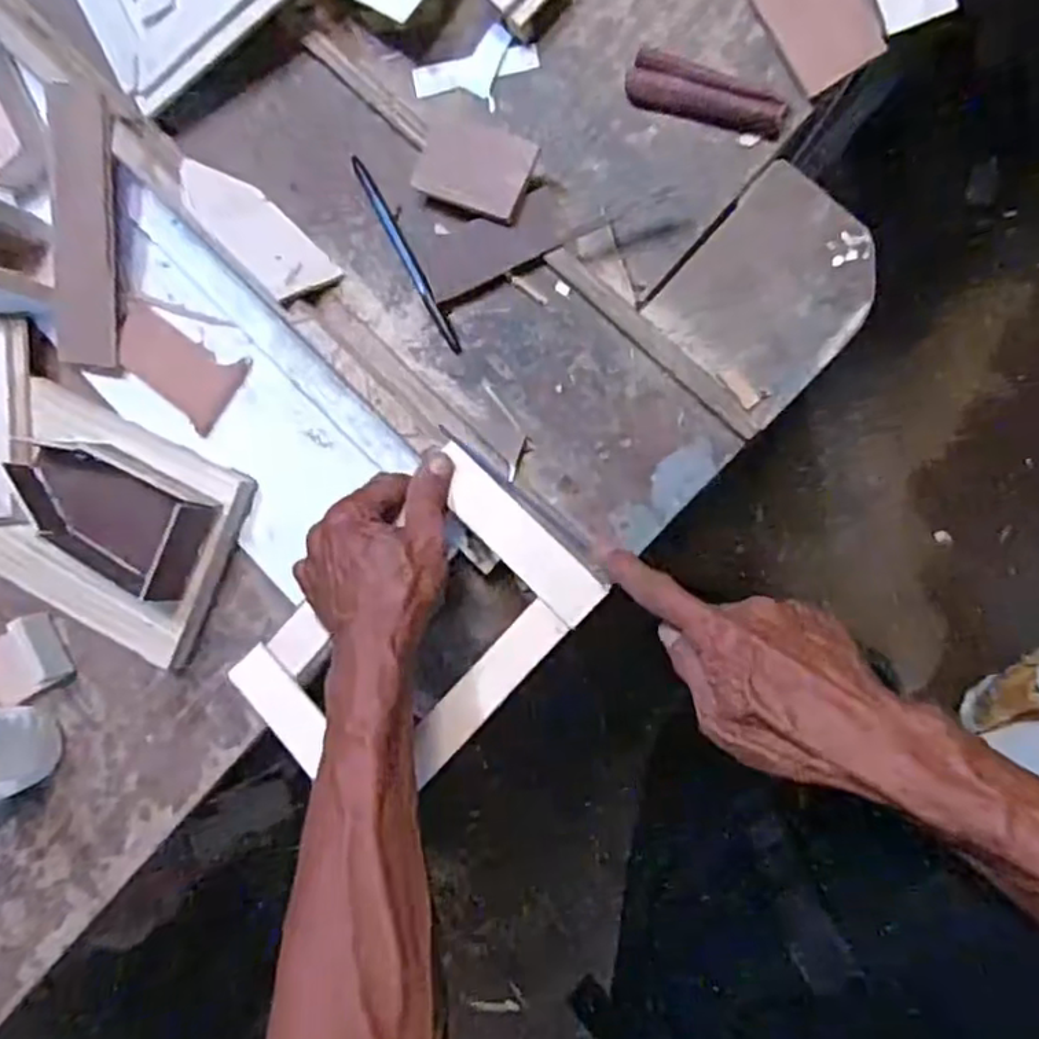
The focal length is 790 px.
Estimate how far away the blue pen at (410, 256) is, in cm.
53.3
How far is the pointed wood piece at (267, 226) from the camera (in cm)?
53.3
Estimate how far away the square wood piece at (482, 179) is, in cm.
50.8
